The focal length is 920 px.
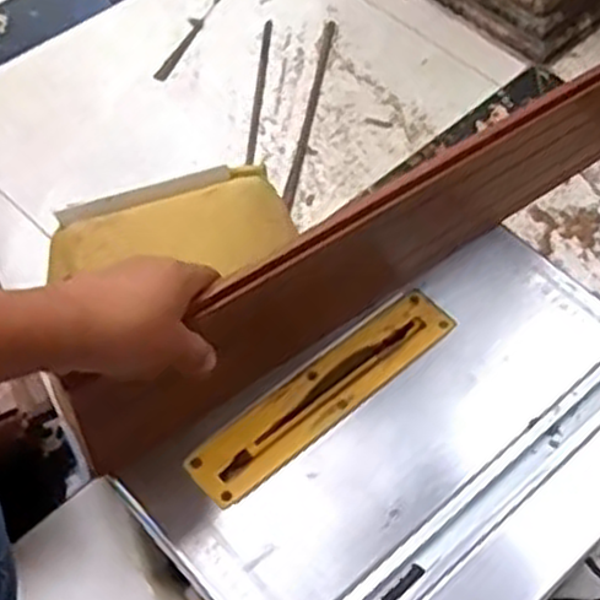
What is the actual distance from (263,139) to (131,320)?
72.0 cm

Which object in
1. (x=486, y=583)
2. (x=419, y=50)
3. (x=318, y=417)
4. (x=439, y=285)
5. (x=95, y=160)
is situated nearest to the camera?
(x=486, y=583)

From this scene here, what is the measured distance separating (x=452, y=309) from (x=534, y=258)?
3.62 inches

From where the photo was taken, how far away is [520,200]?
776 millimetres

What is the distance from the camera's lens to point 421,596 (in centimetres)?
60.6

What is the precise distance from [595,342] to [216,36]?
0.79 m

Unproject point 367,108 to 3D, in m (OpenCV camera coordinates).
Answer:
(0.091, -0.258, 1.232)

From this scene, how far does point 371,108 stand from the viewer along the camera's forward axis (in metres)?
1.23

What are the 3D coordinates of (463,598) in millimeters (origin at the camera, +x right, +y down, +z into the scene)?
(109, 199, 605)

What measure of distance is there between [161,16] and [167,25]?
2.2cm

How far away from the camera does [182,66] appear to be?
127.2cm

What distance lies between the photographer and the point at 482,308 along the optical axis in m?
0.74

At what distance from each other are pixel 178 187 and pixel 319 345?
8.76 inches

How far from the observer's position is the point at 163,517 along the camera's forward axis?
63.9 centimetres

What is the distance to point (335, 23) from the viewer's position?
1317 millimetres

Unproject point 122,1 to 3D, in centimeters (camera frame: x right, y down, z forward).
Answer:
(-25.7, -43.2, 134.3)

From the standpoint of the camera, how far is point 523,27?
128.1 centimetres

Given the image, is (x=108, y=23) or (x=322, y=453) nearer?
(x=322, y=453)

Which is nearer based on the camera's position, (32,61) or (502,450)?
(502,450)

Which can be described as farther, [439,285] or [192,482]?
[439,285]

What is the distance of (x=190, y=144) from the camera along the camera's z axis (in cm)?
118.7

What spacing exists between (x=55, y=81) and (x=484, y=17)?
1.987 ft

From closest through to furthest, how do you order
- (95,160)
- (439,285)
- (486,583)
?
1. (486,583)
2. (439,285)
3. (95,160)
